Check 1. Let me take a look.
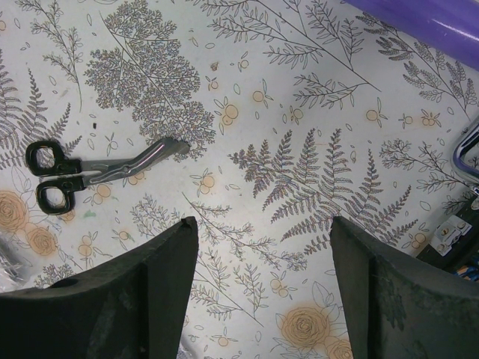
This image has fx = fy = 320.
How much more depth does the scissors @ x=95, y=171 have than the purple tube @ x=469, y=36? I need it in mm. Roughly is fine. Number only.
102
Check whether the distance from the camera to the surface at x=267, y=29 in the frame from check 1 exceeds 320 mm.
nope
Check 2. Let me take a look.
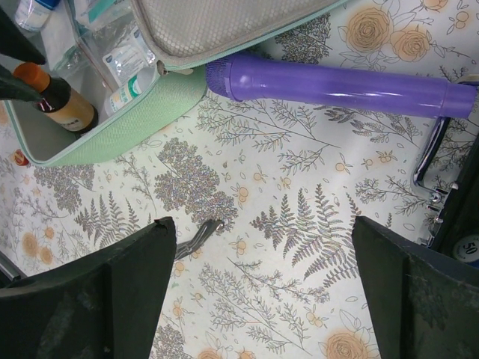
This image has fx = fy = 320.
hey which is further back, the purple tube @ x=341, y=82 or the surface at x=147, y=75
surface at x=147, y=75
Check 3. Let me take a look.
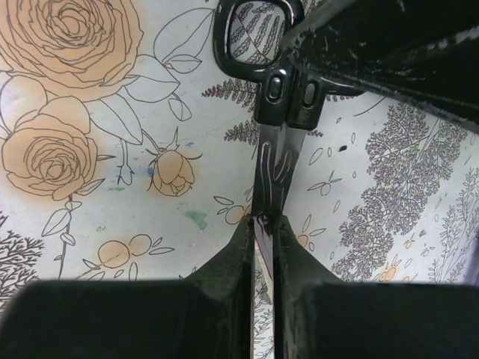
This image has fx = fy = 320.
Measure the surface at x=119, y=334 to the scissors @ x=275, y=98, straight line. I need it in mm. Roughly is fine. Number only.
105
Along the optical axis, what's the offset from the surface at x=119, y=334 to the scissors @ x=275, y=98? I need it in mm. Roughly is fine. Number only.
91
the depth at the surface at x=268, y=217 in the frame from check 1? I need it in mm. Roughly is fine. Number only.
268
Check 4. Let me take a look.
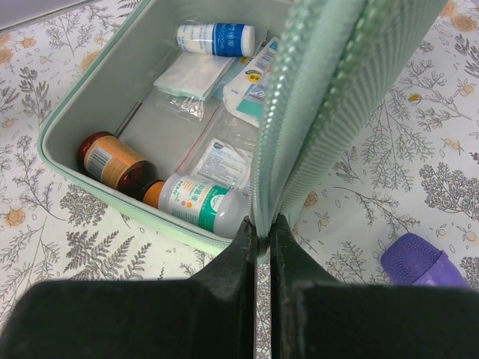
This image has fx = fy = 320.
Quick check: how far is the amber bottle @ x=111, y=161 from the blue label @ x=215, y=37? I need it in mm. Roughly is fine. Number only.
170
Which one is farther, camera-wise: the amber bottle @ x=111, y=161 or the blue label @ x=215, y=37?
blue label
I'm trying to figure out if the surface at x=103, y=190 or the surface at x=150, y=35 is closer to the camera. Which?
surface at x=103, y=190
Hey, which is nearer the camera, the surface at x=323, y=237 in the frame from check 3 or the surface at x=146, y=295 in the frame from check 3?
surface at x=146, y=295 in the frame from check 3
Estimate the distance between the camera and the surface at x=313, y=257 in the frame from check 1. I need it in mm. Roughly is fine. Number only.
267
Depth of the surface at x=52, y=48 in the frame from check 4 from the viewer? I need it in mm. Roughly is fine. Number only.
459
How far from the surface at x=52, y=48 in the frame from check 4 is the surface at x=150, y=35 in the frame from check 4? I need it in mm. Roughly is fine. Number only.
188
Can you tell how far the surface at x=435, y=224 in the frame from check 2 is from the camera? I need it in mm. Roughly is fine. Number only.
250
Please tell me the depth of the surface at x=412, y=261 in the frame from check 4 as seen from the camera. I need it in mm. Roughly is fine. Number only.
240
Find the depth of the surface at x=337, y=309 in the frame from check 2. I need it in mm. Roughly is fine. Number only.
319
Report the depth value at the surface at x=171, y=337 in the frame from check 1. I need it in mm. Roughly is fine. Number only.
109
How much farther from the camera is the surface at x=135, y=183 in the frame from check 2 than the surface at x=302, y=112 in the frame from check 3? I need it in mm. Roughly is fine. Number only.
308
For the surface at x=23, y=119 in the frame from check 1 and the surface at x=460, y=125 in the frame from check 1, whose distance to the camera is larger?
surface at x=23, y=119 in the frame from check 1
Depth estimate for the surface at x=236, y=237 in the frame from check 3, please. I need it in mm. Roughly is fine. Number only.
114
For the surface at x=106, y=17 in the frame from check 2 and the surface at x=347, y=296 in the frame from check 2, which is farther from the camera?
surface at x=106, y=17 in the frame from check 2
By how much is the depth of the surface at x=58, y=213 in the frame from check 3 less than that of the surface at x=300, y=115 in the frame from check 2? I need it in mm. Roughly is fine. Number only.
205
